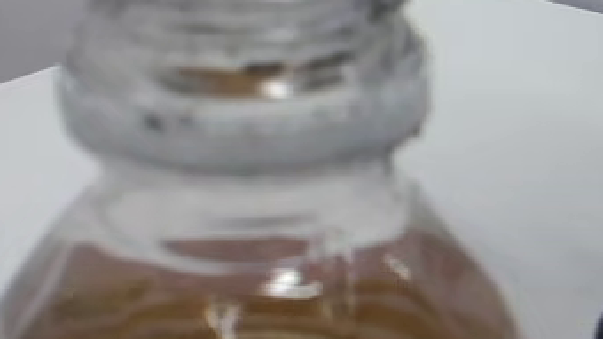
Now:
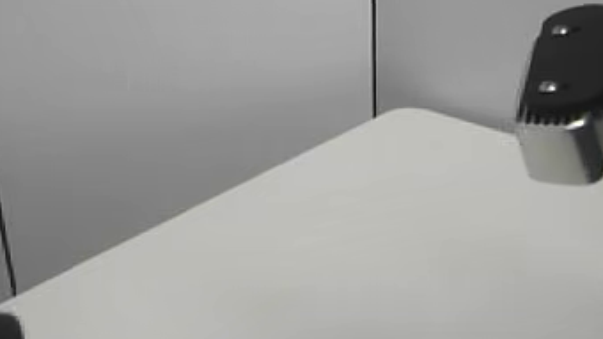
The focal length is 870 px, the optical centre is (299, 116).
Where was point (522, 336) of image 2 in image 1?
[495, 148]
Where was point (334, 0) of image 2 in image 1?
out of view
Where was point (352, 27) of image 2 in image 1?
out of view
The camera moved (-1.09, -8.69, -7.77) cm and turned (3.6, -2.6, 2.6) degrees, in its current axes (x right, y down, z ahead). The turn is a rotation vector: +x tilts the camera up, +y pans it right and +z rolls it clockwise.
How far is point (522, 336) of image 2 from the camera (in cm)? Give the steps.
In image 1: (495, 148)
Lens distortion: small
Corrected for the turn = (495, 148) rotated by (-3.6, 2.6, -2.6) degrees = (540, 194)
Shift in y = 194 - 336 = -142 px
Pixels from centre = 194 - 116 = 78 px
Depth = (focal length × move down - pixels from centre × move ahead) / shift = (870 × (-8.69) - 78 × (-7.77)) / (-142) = (-7560.3 - (-606.06)) / (-142) = -6954.24 / (-142) = 49.0 cm
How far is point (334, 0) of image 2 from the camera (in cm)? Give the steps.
In image 1: out of view, so can't triangulate
Depth by eye ≈ 84.2 cm
